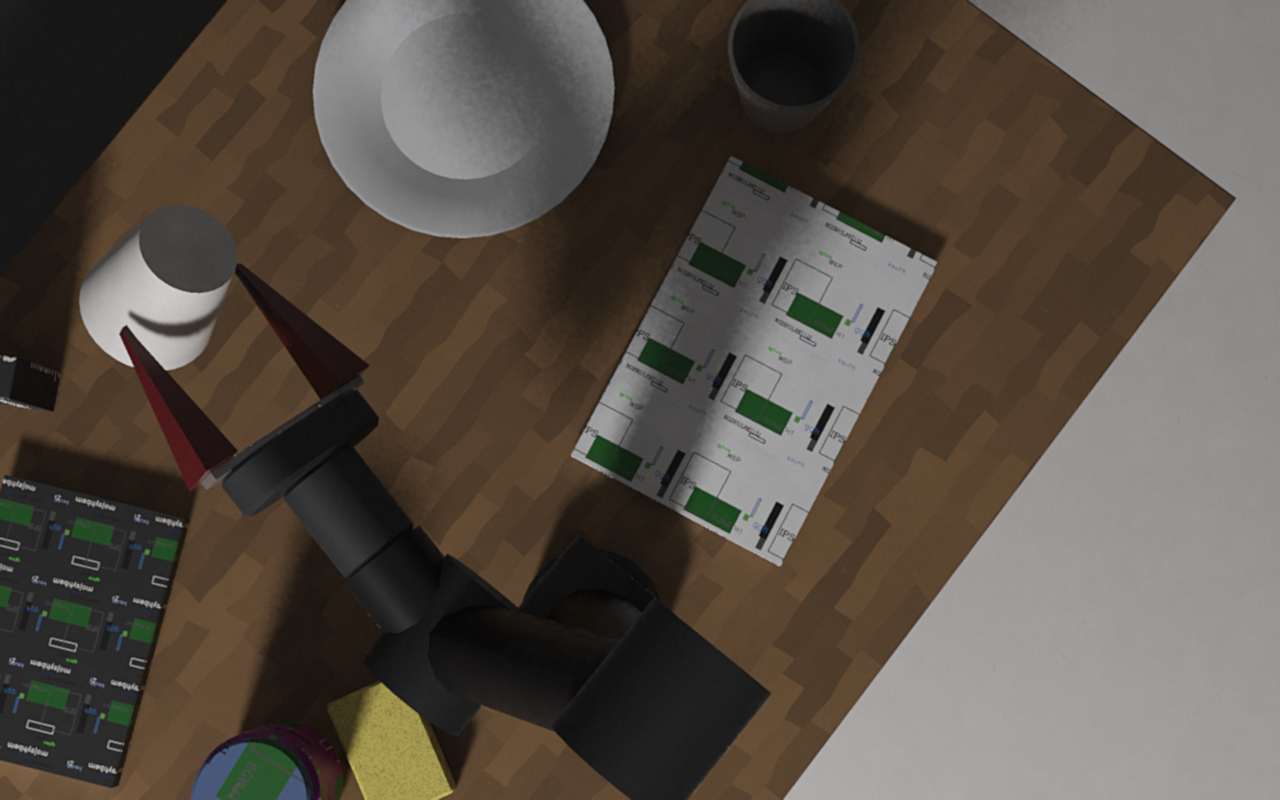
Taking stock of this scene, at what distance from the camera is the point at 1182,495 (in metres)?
2.08

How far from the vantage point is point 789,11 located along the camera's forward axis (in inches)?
47.71

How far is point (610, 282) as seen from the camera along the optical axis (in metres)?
1.26

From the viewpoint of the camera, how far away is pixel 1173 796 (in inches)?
80.53

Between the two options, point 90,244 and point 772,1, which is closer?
point 772,1

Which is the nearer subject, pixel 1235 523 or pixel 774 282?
pixel 774 282

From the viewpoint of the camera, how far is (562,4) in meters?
1.27

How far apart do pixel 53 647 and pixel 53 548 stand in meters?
0.07

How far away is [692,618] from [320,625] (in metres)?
0.26

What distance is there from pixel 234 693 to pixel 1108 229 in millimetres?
703

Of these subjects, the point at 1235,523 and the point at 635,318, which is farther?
the point at 1235,523

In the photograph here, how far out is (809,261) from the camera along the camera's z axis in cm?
125.5

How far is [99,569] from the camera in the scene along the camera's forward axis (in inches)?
48.41

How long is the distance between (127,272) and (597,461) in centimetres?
35.7

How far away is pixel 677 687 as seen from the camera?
33.23 inches

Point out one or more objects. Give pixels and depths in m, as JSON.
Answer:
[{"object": "plate", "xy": [463, 108], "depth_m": 1.275}, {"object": "sponge", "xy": [390, 747], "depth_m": 1.205}]

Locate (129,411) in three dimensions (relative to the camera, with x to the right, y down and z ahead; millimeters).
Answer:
(-364, 8, 1258)

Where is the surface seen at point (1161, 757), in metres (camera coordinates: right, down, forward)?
(0.607, 0.416, 2.050)
